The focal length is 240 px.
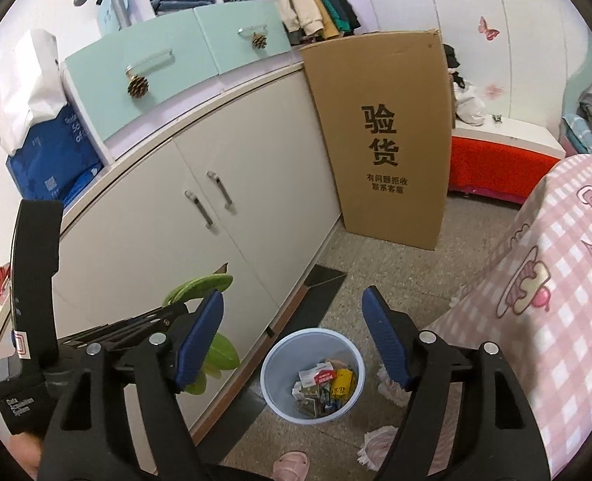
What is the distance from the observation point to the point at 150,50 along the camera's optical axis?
344mm

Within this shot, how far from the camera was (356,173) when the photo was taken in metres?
0.852

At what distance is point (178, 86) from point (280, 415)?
819 mm

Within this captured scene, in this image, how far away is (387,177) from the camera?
2.601 feet

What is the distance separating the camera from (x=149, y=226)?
40.8cm

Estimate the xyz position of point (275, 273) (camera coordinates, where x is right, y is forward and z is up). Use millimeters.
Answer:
(-68, 793, -110)

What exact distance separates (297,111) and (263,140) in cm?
18.8

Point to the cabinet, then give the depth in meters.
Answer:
[225,240], 0.587 meters

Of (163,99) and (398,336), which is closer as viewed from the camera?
(398,336)

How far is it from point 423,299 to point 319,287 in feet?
1.377

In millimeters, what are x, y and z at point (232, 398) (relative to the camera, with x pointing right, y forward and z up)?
(-228, 713, -580)

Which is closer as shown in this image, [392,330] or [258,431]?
[392,330]

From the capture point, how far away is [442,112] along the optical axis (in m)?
0.518

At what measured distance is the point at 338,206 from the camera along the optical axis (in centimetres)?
106.5

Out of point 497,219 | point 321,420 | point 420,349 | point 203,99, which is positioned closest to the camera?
point 420,349

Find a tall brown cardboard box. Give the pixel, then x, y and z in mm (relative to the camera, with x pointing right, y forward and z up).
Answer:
[385,145], at (295, 705, 311)

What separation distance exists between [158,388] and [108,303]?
45.4 cm

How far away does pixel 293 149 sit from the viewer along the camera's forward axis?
0.722 m

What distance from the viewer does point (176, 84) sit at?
1.447 ft

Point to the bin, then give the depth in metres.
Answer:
(312, 373), 0.658 metres
